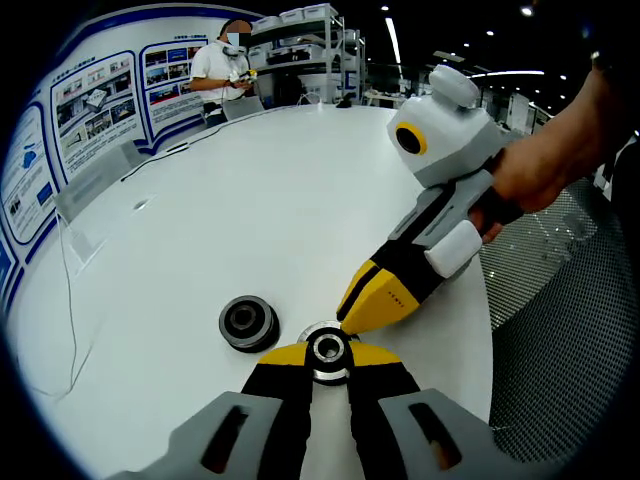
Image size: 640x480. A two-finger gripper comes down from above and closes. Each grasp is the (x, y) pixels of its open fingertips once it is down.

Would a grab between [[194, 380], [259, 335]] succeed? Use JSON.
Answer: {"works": false, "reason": "finger_hits_object"}

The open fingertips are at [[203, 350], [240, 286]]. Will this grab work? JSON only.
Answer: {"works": false, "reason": "slips"}

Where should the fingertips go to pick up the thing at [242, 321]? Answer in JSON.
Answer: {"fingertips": [[218, 349], [283, 302]]}

